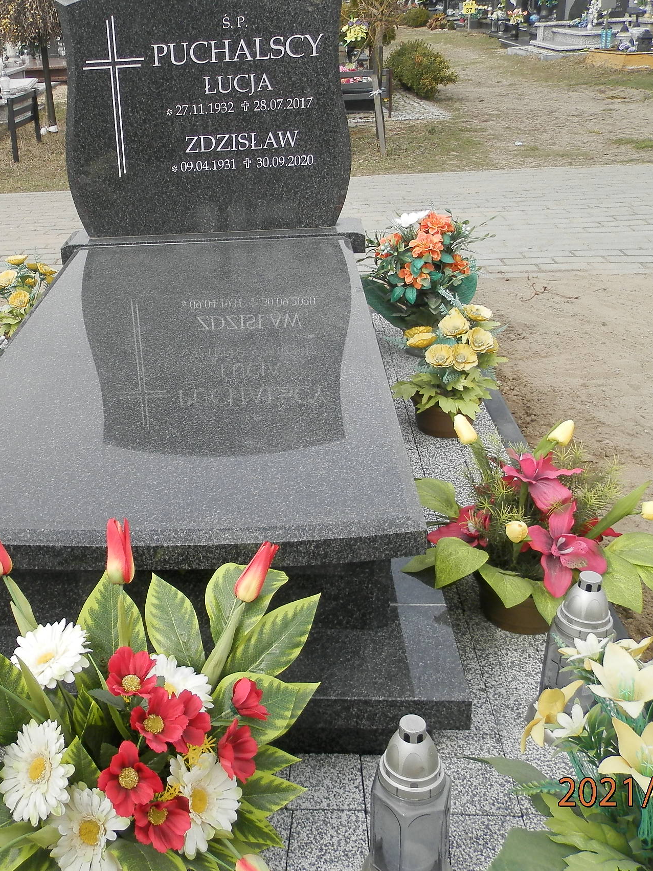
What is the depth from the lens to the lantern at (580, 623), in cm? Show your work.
Edge pixels: (540, 692), (619, 621)
Actual size across the view ≈ 15.8 cm
Size in the image = √((619 − 540)² + (692 − 621)²) = 106 px
Focal length ≈ 950 px
Depth = focal length × actual size ÷ size in the image = 950 × 15.8 ÷ 106 = 141.6 cm
